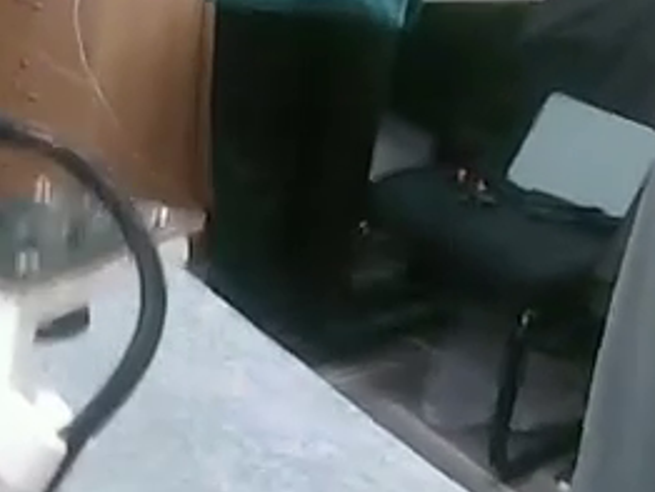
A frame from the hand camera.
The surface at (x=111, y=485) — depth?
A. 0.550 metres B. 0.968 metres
A. 0.550 metres
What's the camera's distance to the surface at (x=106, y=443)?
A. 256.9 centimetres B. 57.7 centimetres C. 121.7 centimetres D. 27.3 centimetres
B. 57.7 centimetres
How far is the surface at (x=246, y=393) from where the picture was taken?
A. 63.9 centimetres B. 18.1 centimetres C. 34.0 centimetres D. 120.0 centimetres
A. 63.9 centimetres
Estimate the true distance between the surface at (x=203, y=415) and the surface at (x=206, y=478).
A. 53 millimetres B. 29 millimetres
A. 53 millimetres
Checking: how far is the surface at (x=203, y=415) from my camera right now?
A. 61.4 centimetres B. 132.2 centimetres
A. 61.4 centimetres
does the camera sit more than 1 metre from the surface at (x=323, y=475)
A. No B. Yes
A. No
